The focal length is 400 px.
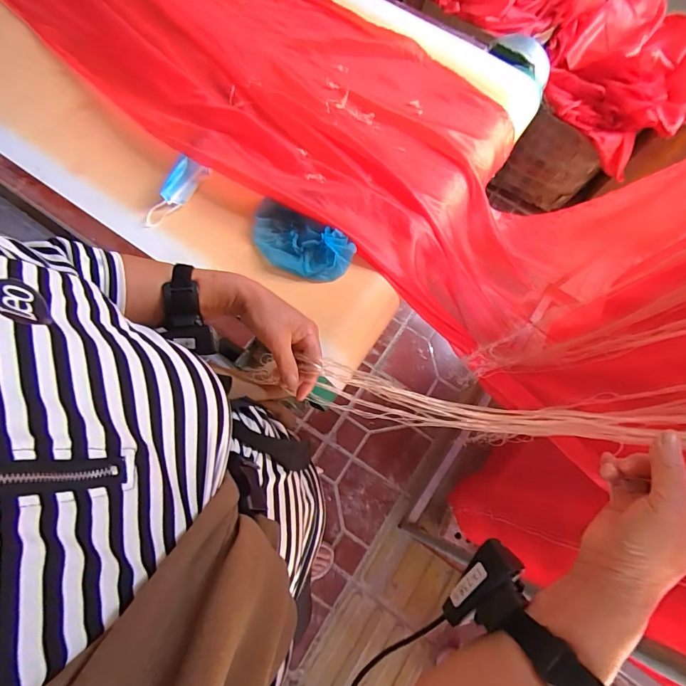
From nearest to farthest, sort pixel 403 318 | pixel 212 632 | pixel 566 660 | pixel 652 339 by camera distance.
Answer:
pixel 212 632, pixel 566 660, pixel 652 339, pixel 403 318

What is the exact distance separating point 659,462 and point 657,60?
1.46 m

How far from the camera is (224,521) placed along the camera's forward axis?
10.57 inches

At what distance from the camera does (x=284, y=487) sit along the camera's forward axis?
40.2 cm

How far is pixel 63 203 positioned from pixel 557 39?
1533 mm

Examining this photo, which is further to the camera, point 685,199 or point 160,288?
point 685,199

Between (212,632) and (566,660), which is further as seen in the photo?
(566,660)

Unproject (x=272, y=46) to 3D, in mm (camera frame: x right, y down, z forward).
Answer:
(-155, -649, 882)

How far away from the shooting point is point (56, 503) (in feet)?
0.64

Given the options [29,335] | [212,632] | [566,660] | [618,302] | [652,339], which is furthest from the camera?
[618,302]

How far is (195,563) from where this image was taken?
0.754 ft

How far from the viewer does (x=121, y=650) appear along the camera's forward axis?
0.575 ft

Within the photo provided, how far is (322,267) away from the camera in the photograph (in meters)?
0.72

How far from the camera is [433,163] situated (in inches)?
32.57

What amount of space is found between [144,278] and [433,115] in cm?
71.6

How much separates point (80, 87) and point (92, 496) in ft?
3.13

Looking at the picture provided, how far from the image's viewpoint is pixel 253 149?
2.568 ft

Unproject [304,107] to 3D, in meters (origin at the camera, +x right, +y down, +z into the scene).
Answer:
(-0.079, -0.481, 0.824)

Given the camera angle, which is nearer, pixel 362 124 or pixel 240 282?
pixel 240 282

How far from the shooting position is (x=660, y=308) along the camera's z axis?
72.4 cm

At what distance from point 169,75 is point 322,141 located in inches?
13.73

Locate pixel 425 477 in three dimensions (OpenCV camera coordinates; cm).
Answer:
(26.4, 43.4, 129.6)

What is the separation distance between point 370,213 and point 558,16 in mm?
1134
